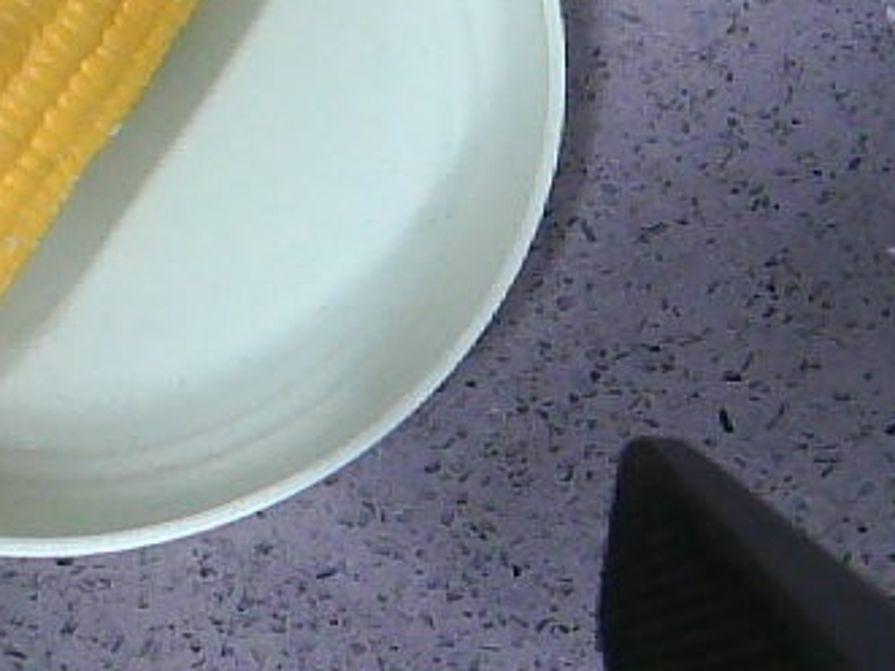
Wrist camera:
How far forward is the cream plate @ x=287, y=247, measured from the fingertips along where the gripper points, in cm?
approximately 14.8 cm
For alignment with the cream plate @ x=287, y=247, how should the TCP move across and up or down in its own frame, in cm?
0.5 cm to the right, 3.7 cm down
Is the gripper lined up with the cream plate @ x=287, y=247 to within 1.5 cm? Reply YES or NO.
NO
